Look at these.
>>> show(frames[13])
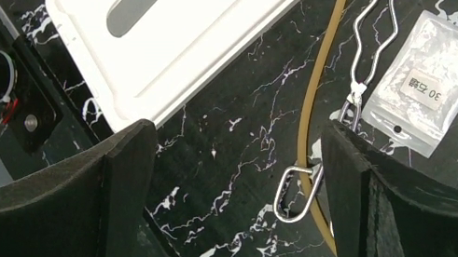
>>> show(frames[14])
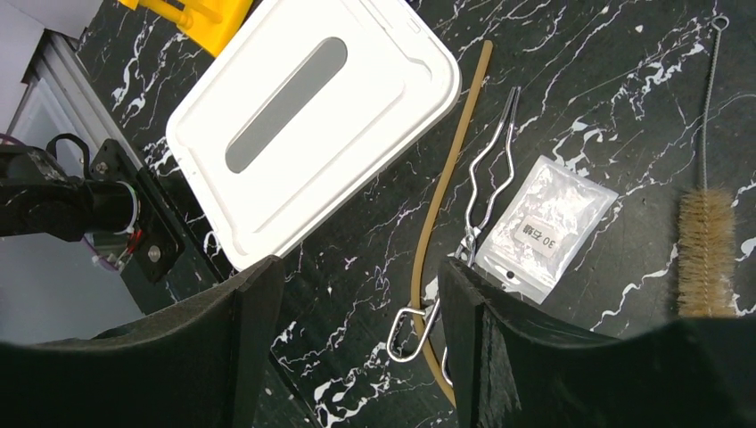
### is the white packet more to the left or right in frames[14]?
right

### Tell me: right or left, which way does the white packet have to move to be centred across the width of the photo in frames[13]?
left

